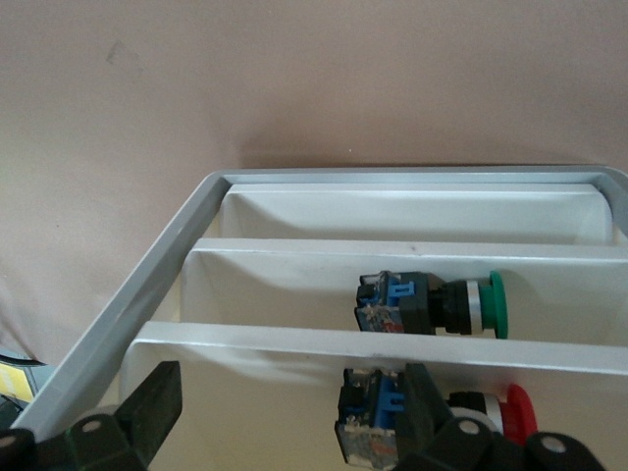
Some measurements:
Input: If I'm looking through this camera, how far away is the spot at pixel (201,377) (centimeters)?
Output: 18.2cm
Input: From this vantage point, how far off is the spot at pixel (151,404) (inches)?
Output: 4.9in
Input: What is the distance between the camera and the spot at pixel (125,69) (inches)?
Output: 10.6in
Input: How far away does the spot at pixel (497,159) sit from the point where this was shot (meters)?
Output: 0.258m
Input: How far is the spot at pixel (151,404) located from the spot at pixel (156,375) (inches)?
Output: 0.5in
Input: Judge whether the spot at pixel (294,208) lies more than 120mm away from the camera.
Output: yep
